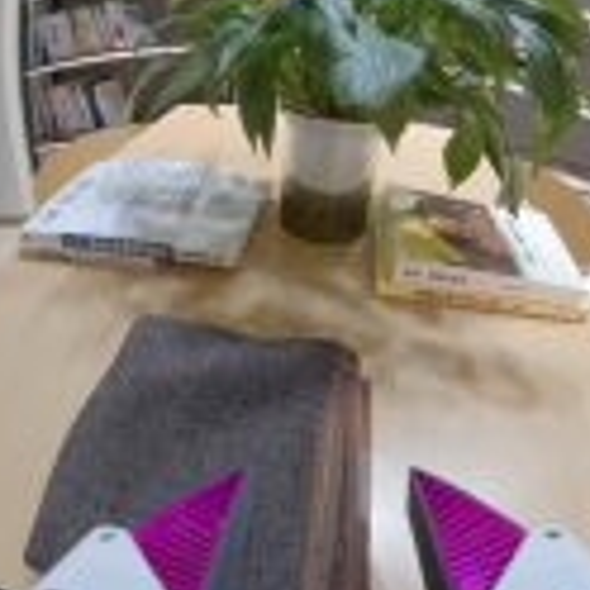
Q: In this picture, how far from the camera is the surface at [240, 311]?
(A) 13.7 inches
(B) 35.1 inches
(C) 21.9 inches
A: A
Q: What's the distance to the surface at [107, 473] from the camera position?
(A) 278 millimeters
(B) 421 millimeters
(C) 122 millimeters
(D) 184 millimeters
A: D
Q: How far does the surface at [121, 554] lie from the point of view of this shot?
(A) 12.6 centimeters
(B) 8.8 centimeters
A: B
